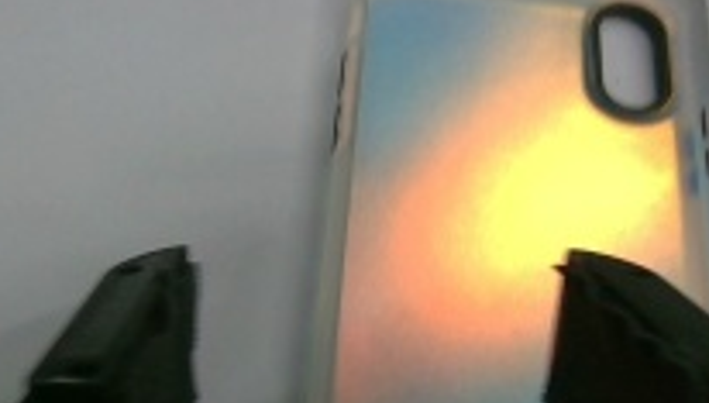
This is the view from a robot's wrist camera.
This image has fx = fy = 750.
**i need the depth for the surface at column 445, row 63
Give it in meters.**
About 0.164 m from the camera.

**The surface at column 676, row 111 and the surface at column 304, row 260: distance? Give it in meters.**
About 0.086 m.

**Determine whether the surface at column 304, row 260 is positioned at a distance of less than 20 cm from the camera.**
yep

